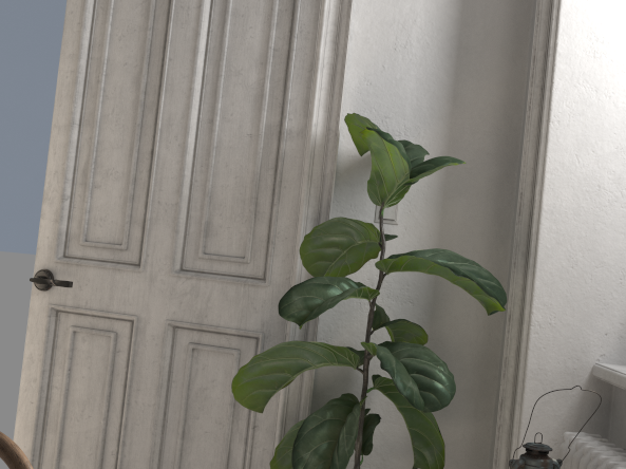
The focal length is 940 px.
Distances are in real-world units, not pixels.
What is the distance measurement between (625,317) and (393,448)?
0.88 meters

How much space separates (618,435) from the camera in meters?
2.68

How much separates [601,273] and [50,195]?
1999 mm

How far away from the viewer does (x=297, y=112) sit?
3159 mm

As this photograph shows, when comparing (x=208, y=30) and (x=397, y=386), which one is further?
(x=208, y=30)

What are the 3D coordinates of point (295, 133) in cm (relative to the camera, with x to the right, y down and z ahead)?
(-6, -34, 316)

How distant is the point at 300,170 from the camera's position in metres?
3.14

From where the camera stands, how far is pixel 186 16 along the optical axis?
11.0ft

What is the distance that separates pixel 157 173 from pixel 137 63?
1.39 ft

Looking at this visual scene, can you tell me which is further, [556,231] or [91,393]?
[91,393]

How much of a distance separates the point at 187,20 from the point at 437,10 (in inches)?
35.1

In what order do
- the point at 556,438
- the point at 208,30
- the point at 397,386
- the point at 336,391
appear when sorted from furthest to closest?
the point at 208,30 > the point at 336,391 > the point at 556,438 > the point at 397,386

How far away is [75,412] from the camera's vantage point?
344 centimetres

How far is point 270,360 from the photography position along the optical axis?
2853 mm

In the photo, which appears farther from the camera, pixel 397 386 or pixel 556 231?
pixel 556 231

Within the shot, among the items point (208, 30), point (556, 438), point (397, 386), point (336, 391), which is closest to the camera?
point (397, 386)

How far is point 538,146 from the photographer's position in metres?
2.84

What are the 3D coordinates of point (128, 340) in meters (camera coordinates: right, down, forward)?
(-0.65, 0.38, 3.38)

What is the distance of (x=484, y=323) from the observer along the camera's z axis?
312 centimetres

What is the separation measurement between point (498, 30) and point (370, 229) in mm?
891

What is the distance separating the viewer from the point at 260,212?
3209mm

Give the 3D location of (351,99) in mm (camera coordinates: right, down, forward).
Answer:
(128, -452, 3131)

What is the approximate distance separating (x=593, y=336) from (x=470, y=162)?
0.73m
